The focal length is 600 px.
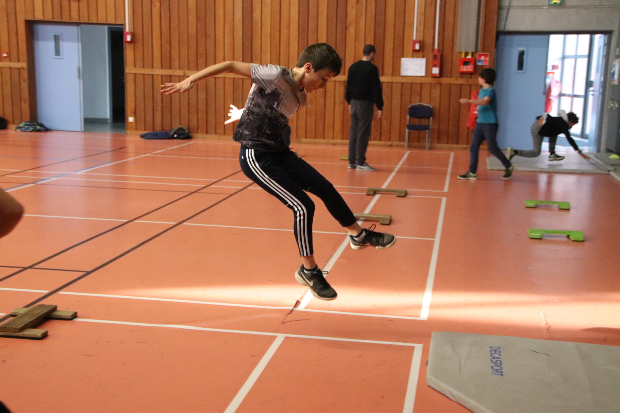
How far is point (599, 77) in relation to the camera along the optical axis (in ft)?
41.1

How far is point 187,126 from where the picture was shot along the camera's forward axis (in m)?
13.7

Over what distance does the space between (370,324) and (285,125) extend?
1197 mm

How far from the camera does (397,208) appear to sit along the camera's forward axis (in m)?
6.49

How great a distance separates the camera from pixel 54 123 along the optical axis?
14.4 m

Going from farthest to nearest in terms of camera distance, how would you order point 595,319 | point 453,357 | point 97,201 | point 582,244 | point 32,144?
point 32,144, point 97,201, point 582,244, point 595,319, point 453,357

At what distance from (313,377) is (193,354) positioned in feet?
2.02

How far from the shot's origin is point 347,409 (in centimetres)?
242

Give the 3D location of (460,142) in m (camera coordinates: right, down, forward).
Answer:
(3.16, -1.36, 12.72)

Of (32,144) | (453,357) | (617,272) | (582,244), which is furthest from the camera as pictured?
(32,144)

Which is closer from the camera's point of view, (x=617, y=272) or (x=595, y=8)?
(x=617, y=272)

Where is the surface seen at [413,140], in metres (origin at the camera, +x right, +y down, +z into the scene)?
(2.21, -1.42, 12.94)

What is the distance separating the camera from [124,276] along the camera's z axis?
13.2 feet

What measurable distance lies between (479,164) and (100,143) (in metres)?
7.31

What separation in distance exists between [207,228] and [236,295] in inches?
68.5

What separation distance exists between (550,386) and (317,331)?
3.88 ft

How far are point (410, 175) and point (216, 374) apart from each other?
6.71m

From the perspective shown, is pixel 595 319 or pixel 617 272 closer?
pixel 595 319

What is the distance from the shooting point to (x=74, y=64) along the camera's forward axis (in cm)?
1409

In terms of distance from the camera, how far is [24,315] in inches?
124

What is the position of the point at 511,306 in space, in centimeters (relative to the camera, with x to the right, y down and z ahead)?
(121, 60, 362)

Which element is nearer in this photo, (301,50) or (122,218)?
(122,218)

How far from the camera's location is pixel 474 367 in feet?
8.83
